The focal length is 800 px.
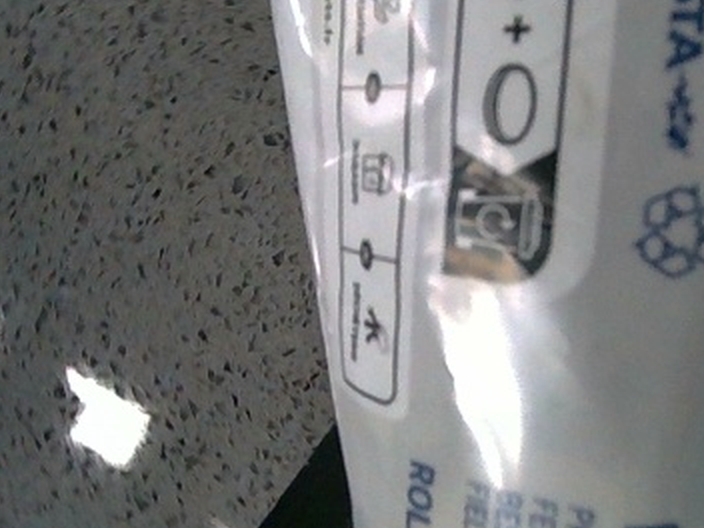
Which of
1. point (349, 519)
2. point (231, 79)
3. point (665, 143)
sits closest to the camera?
point (665, 143)

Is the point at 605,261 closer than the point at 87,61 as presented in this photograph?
Yes

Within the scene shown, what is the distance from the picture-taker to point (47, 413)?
0.17m

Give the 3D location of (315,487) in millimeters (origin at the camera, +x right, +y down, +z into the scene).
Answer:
(-3, 21, 78)

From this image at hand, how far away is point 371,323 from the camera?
0.06 metres

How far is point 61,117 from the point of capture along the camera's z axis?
6.49 inches

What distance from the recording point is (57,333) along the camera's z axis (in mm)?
168

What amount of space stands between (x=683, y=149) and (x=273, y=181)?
110 millimetres

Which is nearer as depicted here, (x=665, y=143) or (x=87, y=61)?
(x=665, y=143)

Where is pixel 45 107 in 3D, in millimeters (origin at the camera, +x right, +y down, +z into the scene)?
(-62, -32, 166)

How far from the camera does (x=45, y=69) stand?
0.17 meters

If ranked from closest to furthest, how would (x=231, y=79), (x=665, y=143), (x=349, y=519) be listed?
(x=665, y=143) → (x=349, y=519) → (x=231, y=79)

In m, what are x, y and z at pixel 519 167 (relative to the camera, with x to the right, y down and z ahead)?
(0.011, -0.006, 0.052)

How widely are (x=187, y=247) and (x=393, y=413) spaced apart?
0.10 metres

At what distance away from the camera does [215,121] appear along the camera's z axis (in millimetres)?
155

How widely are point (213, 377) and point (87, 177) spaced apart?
48 mm

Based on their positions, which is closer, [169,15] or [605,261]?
[605,261]

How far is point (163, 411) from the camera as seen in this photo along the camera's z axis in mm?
162

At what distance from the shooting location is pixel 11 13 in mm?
167

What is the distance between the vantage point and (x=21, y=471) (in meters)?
0.17

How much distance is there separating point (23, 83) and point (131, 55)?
25mm

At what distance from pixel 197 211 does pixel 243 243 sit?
0.01 meters
